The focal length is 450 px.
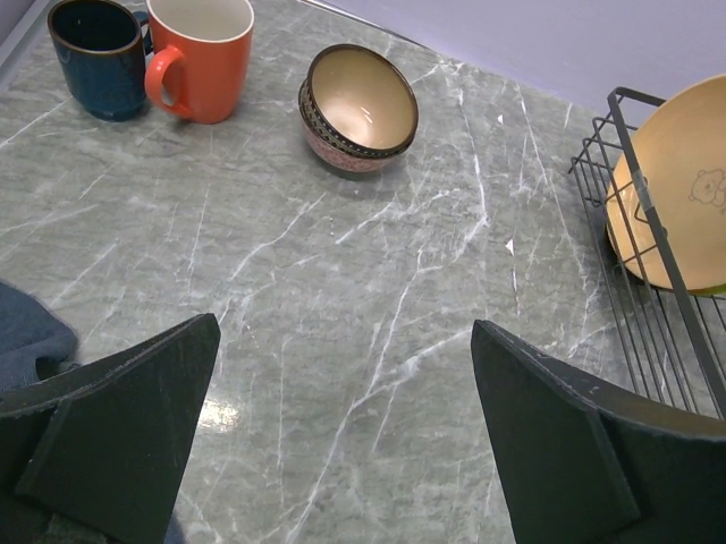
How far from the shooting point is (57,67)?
40.7 centimetres

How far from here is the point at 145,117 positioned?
41.2cm

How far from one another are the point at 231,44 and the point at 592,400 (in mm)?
370

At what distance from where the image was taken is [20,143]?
1.197 ft

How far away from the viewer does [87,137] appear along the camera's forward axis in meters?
0.385

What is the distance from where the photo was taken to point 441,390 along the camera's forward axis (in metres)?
0.385

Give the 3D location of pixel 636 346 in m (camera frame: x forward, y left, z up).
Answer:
(0.479, -0.300, -0.078)

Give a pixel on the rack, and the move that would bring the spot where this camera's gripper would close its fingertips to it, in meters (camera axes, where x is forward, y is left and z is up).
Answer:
(635, 295), offset (0.364, -0.326, -0.006)

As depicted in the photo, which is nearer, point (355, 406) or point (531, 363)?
point (531, 363)

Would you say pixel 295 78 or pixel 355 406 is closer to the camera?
pixel 355 406

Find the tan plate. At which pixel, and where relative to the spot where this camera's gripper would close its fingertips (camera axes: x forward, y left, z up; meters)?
(681, 193), offset (0.295, -0.329, 0.100)

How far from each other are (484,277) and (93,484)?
0.413m

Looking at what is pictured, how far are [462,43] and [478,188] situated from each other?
23.6 centimetres

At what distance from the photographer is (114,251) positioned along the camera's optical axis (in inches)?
13.78

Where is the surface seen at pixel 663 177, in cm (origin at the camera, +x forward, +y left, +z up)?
(46.3, -31.8, 10.3)

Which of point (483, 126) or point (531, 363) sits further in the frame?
point (483, 126)

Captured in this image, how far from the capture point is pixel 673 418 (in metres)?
0.069

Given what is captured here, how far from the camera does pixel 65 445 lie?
74 mm

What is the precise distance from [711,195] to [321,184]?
14.72 inches
